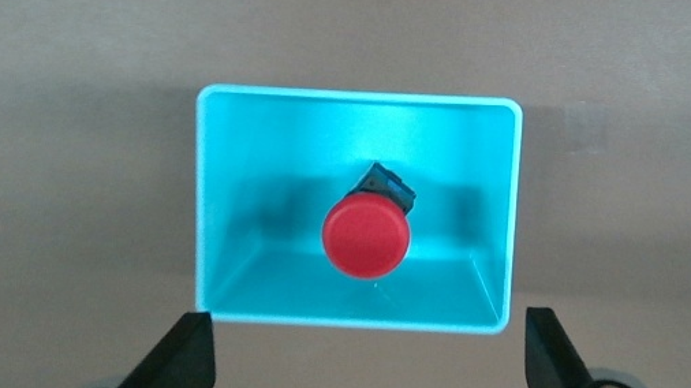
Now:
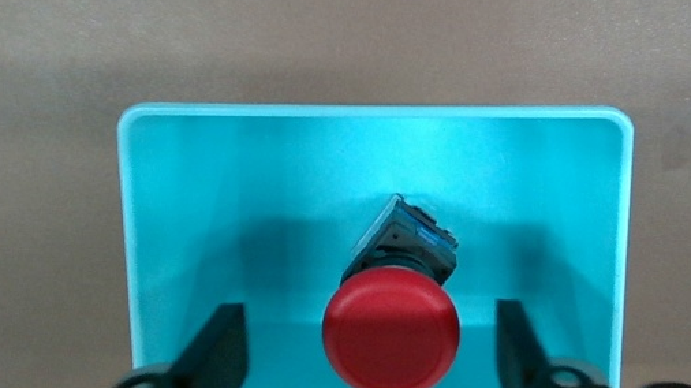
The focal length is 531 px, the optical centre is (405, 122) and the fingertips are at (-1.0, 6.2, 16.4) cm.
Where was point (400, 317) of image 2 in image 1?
[372, 223]
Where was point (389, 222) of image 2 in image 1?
[368, 174]
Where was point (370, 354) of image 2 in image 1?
[353, 246]
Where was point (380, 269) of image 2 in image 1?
[360, 195]
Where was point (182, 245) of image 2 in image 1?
[227, 187]
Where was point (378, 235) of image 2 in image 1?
[360, 183]
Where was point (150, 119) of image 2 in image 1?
[217, 94]
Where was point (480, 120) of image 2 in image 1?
[433, 109]
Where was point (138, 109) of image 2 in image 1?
[212, 87]
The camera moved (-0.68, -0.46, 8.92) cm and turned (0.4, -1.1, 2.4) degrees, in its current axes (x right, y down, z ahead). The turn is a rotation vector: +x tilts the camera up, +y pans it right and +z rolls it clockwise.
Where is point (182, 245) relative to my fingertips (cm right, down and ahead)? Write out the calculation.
Same point in image 1: (227, 187)
Lens distortion: small
Corrected for the turn = (227, 187) rotated by (-0.4, 1.1, -2.4) degrees = (241, 198)
Shift in x = 241 - 182 = 59 px
Pixels from centre = 241 - 405 = -164 px
Depth = (focal length * move right - pixels from centre * move ahead) / shift = (531 * (-0.68) - (-164) * 8.92) / 59 = (-361.08 - (-1462.88)) / 59 = 1101.8 / 59 = 18.7 cm
Right of the camera = (x - centre x) * depth / focal length = (182 - 405) * 18.7 / 531 = -7.9 cm
Down from the camera = (y - centre y) * depth / focal length = (245 - 122) * 18.7 / 531 = 4.3 cm
Offset = (right, down, depth) - fingertips = (-7.9, 4.3, 18.7) - (-1.0, 6.2, 16.4) = (-6.9, -1.9, 2.3) cm
Between the fingers? no
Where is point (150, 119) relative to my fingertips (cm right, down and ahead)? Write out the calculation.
Same point in image 1: (217, 94)
Lens distortion: small
Corrected for the turn = (217, 94) rotated by (-0.4, 1.1, -2.4) degrees = (228, 106)
Shift in x = 228 - 150 = 78 px
Pixels from centre = 228 - 405 = -177 px
Depth = (focal length * move right - pixels from centre * move ahead) / shift = (531 * (-0.68) - (-177) * 8.92) / 78 = (-361.08 - (-1578.84)) / 78 = 1217.76 / 78 = 15.6 cm
Right of the camera = (x - centre x) * depth / focal length = (150 - 405) * 15.6 / 531 = -7.5 cm
Down from the camera = (y - centre y) * depth / focal length = (119 - 122) * 15.6 / 531 = -0.1 cm
Offset = (right, down, depth) - fingertips = (-7.5, -0.1, 15.6) - (-1.0, 6.2, 16.4) = (-6.5, -6.3, -0.8) cm
Between the fingers? no
